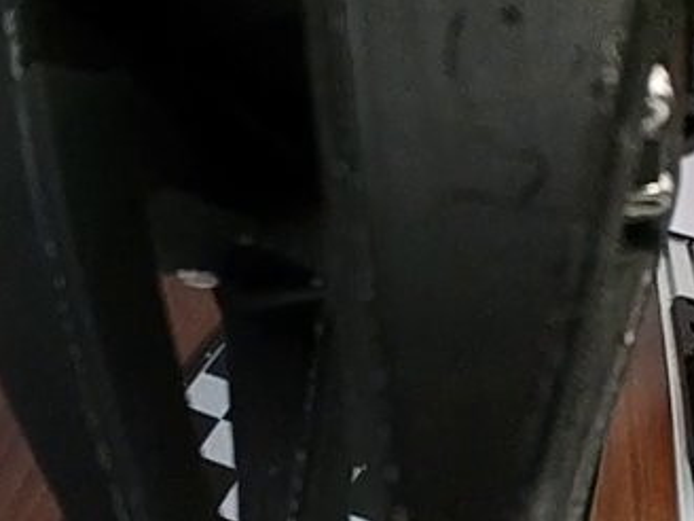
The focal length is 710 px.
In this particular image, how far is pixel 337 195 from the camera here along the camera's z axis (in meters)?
0.043

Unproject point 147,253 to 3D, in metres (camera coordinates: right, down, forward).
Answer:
(-0.018, -0.001, 0.062)

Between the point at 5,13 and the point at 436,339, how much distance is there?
0.139 ft

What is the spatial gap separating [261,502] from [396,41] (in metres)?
0.061

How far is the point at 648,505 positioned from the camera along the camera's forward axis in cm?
41.4

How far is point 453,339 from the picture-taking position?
41 millimetres

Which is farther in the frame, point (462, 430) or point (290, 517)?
point (290, 517)

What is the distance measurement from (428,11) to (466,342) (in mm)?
19

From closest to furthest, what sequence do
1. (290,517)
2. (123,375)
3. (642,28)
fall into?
(642,28), (123,375), (290,517)

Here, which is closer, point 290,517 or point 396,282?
point 396,282

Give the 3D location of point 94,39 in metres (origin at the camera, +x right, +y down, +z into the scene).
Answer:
(-0.022, -0.020, 0.059)

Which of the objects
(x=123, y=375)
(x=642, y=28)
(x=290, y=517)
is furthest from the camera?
(x=290, y=517)

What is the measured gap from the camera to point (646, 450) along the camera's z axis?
453mm

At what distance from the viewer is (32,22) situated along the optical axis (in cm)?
5.2

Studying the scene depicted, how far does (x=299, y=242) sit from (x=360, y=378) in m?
0.046

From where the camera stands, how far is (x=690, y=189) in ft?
2.170

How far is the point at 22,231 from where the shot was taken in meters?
0.053

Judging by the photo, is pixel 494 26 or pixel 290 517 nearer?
pixel 494 26

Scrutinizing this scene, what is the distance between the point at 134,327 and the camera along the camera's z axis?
0.190 ft

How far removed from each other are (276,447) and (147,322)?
0.032 metres

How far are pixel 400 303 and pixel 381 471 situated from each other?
0.037ft

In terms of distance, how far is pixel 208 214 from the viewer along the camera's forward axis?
0.243 feet

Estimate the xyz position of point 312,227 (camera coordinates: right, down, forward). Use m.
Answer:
(-0.005, -0.004, 0.093)
